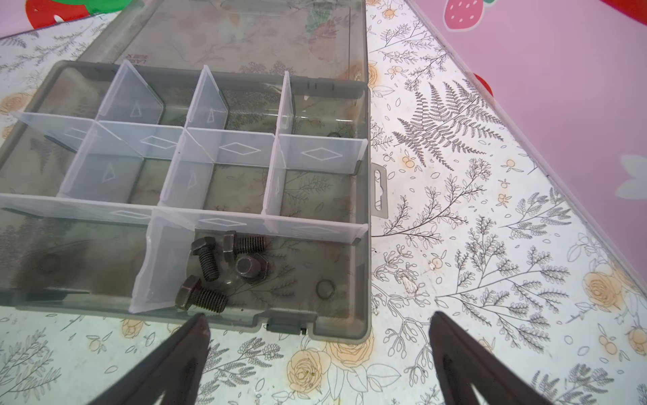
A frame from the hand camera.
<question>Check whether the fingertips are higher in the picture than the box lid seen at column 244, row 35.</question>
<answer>no</answer>
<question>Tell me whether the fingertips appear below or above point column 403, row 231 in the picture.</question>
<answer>below</answer>
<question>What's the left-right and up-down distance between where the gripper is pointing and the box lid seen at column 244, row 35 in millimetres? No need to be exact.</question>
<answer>102 millimetres left, 133 millimetres up</answer>
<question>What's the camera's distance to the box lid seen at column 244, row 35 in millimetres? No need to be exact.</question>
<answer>300 millimetres</answer>
